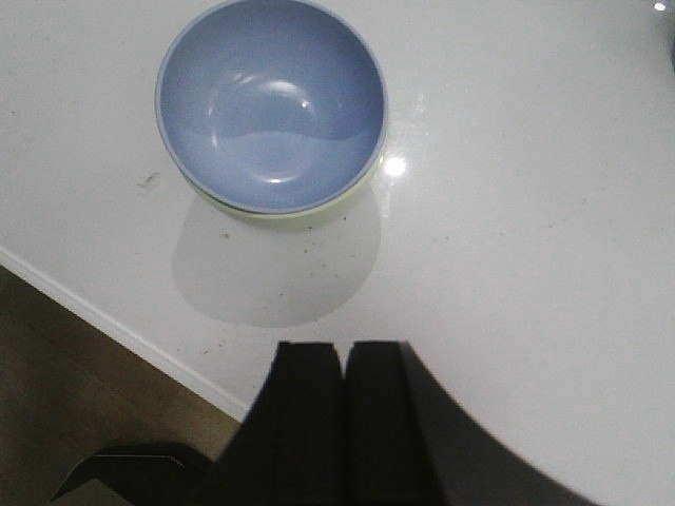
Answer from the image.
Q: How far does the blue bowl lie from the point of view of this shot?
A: around 14.2 inches
